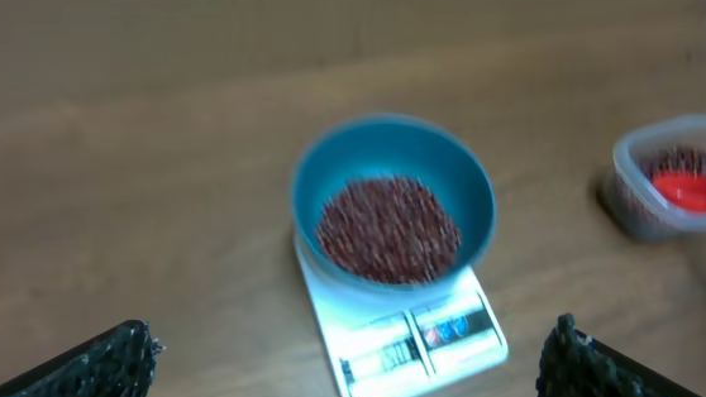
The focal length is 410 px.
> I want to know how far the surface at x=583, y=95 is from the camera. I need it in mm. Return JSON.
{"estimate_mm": 581}
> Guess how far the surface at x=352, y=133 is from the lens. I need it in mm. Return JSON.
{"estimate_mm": 381}
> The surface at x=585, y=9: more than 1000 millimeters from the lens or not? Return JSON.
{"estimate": false}
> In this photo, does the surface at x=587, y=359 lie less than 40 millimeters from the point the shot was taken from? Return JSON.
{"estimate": false}
